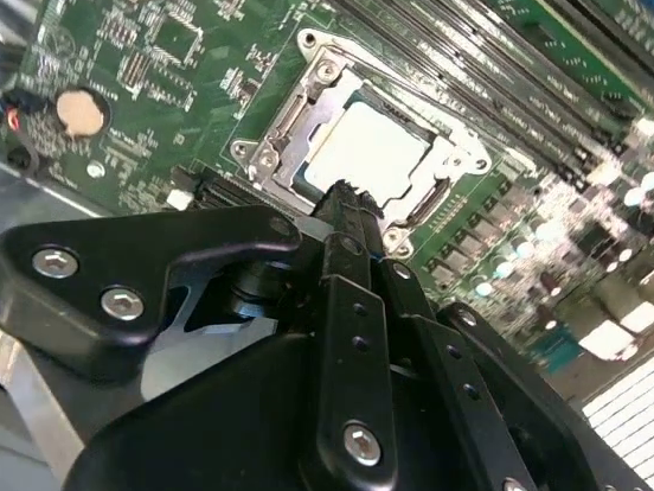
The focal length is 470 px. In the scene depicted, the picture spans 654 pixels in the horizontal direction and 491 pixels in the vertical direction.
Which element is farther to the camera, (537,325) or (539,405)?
(537,325)

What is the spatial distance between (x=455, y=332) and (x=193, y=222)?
60mm

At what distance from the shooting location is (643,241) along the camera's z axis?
0.759ft

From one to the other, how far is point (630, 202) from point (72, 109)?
250mm

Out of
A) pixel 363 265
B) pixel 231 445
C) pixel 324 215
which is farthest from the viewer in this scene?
pixel 324 215

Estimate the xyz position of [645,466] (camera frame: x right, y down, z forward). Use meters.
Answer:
(0.137, 0.095, 0.206)

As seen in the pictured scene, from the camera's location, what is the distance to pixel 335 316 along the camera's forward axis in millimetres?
86

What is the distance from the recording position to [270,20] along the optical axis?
0.18m

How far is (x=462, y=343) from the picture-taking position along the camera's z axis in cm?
9.9

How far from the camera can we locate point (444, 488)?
0.07 m

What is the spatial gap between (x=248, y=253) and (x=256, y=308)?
0.053ft

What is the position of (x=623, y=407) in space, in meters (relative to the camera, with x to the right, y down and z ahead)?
(0.141, 0.077, 0.226)

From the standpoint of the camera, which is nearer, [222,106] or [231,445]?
[231,445]

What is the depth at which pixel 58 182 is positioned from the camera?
0.719ft

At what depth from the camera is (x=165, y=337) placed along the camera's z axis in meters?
0.09

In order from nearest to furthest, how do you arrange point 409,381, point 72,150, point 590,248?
point 409,381, point 72,150, point 590,248

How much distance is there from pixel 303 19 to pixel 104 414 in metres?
0.17

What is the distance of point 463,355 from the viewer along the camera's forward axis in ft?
0.31

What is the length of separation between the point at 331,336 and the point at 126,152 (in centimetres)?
17.1

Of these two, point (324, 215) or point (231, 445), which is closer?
point (231, 445)

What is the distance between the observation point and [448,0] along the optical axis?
178 mm

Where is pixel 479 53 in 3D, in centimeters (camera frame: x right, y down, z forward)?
(6.1, -7.7, 18.9)
